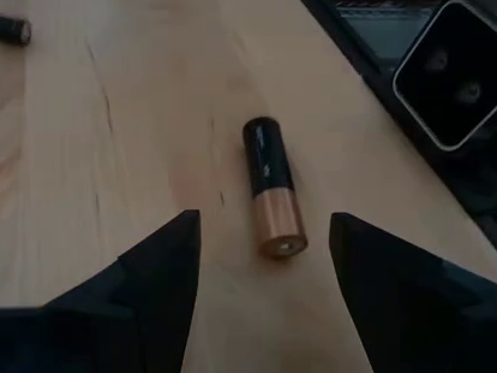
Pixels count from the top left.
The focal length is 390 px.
Tell me how far into the scene the battery at [0, 28] sits, measured from the camera. Answer: Approx. 0.160m.
how about the battery at [0, 28], up or down from the tool axis in the gripper cam? Answer: Up.
In order to align with the battery at [0, 28], should the arm translate left or right? Answer: Left.
